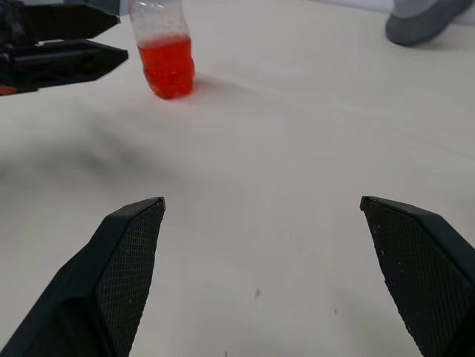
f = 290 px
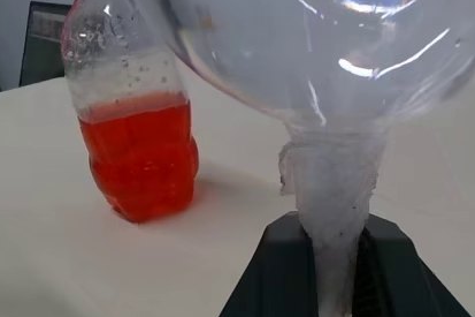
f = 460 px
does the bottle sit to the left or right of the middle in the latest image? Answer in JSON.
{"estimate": "left"}
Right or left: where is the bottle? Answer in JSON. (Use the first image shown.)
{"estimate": "left"}
